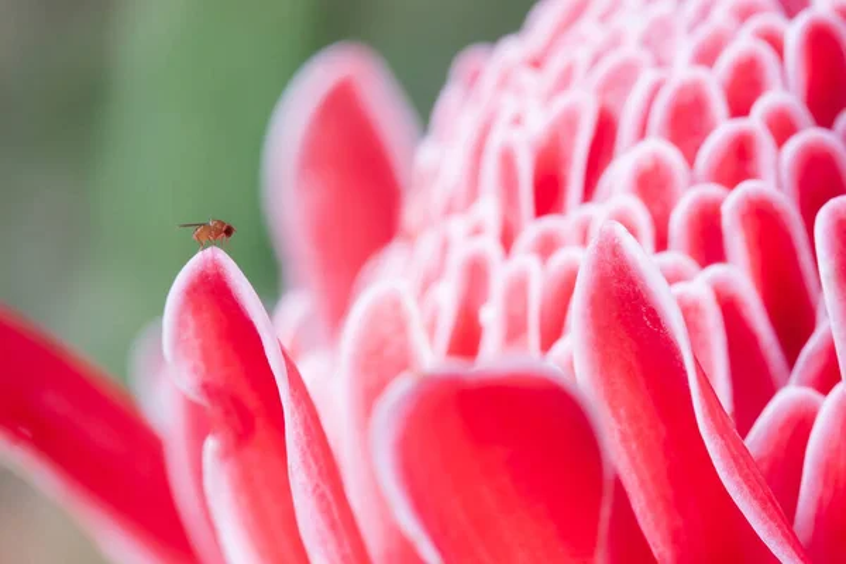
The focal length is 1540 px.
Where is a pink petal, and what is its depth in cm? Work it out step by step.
Pixel: (337, 171)
Edges: (320, 320), (351, 44)
Size in pixels = sqrt((351 - 320)**2 + (320 - 44)**2) = 278 px
Physical size ~ 2.3 cm
Distance = focal length * physical size / size in pixels = 1540 * 2.3 / 278 = 12.7 cm
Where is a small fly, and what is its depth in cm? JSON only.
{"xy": [210, 231], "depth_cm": 8.5}
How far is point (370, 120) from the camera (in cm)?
13.1
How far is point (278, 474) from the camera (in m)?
0.086
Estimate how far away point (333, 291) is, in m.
0.125
